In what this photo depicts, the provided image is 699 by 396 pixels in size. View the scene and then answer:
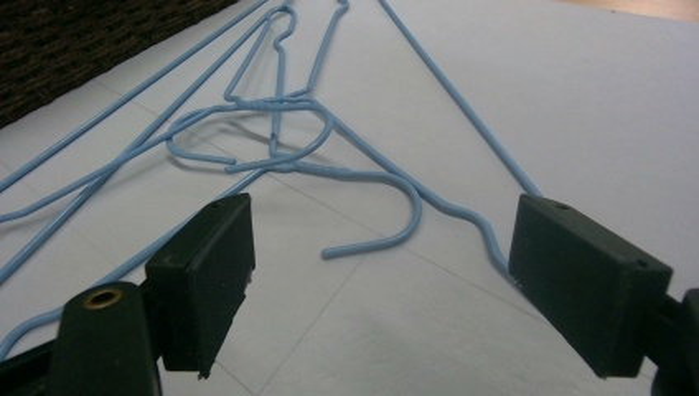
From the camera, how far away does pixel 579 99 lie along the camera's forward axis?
0.237 meters

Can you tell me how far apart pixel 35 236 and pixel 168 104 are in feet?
0.410

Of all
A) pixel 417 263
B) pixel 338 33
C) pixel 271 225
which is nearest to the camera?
pixel 417 263

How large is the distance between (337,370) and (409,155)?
127mm

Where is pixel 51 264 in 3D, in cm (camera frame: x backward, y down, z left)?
(-19.1, 3.6, 16.0)

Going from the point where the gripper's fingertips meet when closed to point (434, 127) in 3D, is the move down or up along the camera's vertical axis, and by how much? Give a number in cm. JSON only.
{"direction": "up", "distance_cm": 5.1}

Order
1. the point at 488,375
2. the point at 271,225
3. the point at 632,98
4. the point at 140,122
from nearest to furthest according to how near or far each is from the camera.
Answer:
the point at 488,375, the point at 271,225, the point at 632,98, the point at 140,122

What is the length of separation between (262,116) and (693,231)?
0.252m

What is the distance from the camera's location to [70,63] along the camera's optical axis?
0.288 meters

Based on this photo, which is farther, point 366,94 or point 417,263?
point 366,94

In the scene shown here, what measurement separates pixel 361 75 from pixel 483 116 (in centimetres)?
9.8

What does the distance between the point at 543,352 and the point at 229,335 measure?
0.132 meters

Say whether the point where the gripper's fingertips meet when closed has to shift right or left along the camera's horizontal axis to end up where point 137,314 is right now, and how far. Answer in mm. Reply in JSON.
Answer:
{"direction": "left", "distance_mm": 43}

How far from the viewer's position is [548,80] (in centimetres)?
25.2

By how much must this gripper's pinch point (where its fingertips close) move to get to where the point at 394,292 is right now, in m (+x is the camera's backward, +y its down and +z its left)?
(-0.052, 0.037, -0.012)

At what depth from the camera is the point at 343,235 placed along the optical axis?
7.35 inches

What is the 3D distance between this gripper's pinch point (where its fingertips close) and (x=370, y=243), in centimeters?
6.8

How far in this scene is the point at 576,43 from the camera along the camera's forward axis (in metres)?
0.279

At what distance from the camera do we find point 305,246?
0.605 ft

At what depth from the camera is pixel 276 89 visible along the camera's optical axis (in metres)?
0.275

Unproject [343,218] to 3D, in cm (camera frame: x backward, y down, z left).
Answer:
(-19.3, 1.2, 0.3)

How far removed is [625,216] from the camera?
0.582 feet

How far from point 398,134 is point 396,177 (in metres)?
0.039

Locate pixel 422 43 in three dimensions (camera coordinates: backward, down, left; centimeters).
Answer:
(-29.8, -12.8, -6.2)

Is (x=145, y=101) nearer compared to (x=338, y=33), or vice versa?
(x=145, y=101)

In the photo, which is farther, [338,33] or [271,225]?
[338,33]

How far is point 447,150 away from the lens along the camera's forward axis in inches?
8.57
